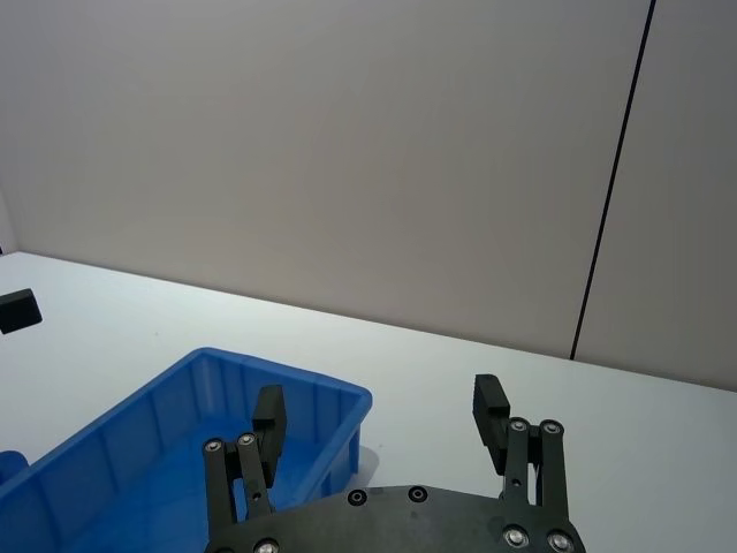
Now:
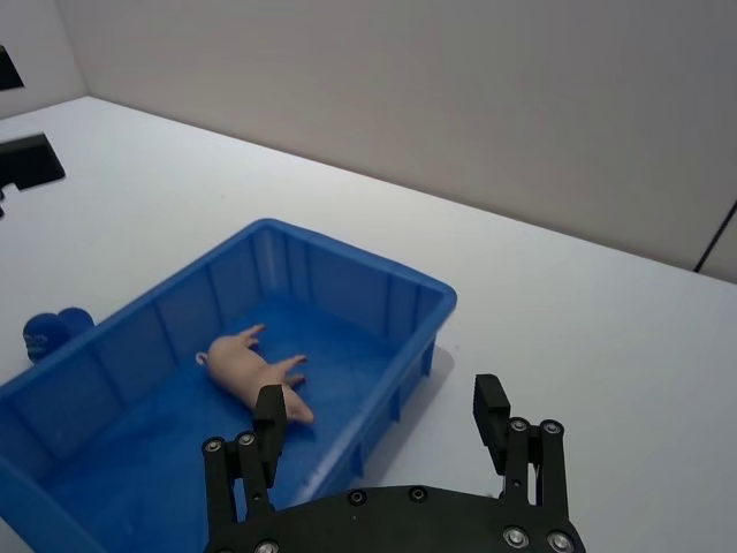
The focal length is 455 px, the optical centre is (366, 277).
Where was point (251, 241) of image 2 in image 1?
[190, 368]
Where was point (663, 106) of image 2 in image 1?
[513, 234]
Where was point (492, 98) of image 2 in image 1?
[388, 235]
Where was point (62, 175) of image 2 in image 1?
[40, 320]
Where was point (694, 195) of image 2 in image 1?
[551, 298]
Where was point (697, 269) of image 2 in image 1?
[571, 357]
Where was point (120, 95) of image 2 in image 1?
[50, 248]
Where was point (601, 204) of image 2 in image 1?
[486, 311]
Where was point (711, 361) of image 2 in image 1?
[586, 429]
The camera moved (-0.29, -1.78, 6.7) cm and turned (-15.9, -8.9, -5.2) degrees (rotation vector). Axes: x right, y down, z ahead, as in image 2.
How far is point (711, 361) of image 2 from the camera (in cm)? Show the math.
Match in image 1: (586, 429)
Lens distortion: small
Without the rotation = (586, 429) rotated by (15.9, 8.9, 5.2) degrees = (654, 327)
Disparity in x = 654 − 711 = -57 px
Pixels from centre = 654 − 366 = 288 px
Depth = (focal length × move right − pixels from centre × move ahead) / disparity = (455 × (-0.29) − 288 × 6.7) / (-57) = (-131.95 − 1929.6) / (-57) = -2061.55 / (-57) = 36.2 cm
